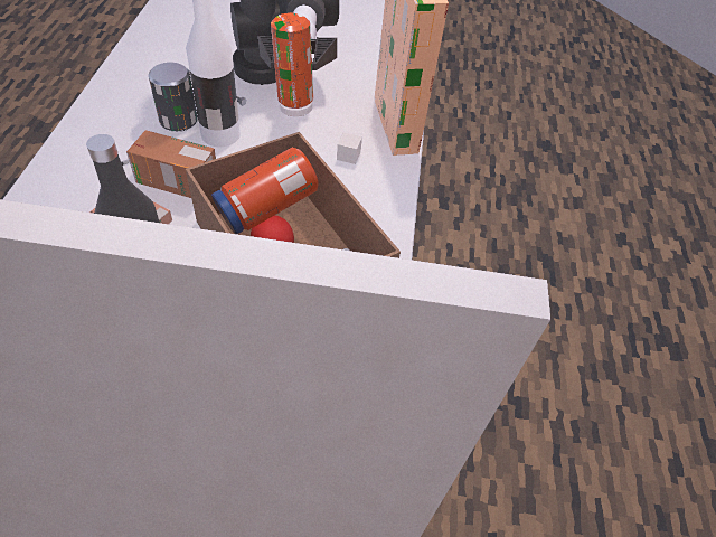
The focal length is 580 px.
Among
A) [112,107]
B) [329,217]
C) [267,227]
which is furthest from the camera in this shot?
[112,107]

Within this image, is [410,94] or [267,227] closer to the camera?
[267,227]

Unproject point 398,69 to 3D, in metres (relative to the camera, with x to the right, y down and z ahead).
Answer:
(0.072, -0.352, 1.030)

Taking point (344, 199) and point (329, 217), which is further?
point (329, 217)

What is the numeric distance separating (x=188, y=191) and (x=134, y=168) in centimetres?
10.1

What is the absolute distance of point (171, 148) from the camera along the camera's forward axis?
0.996 meters

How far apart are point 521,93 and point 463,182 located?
0.734 meters

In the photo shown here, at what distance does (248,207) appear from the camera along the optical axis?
854 millimetres

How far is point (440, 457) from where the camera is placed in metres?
0.352

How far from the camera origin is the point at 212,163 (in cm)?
91.5

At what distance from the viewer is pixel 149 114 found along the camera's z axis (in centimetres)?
116.1

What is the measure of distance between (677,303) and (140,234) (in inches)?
85.26

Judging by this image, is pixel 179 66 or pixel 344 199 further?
pixel 179 66

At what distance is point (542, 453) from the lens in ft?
5.436

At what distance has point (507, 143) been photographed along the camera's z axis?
2.518 m

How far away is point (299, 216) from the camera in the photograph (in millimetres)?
1014

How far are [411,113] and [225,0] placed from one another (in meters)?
0.703

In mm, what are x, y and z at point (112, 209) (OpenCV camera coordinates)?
(-298, -71, 706)

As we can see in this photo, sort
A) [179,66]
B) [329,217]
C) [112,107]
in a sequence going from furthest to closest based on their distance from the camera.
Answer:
[112,107] → [179,66] → [329,217]

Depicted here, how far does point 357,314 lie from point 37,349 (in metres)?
0.184

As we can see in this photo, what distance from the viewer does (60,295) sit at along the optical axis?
265mm

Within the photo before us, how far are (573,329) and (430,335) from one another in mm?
1826

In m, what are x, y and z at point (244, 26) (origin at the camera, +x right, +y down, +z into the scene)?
(-0.226, -0.481, 1.154)
